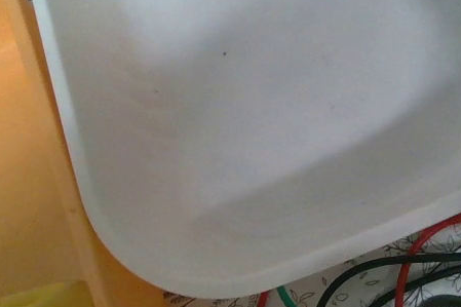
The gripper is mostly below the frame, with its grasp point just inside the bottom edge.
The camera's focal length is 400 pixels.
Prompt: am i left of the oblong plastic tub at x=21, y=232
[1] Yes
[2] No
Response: [2] No

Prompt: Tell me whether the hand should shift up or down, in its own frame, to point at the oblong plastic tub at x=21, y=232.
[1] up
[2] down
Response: [2] down

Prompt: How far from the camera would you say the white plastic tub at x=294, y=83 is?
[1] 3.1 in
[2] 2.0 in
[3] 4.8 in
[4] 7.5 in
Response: [4] 7.5 in

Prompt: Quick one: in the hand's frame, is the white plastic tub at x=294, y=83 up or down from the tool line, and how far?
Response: Up: 0.7 in

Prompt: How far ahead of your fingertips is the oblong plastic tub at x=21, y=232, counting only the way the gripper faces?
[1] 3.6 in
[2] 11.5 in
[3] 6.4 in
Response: [1] 3.6 in

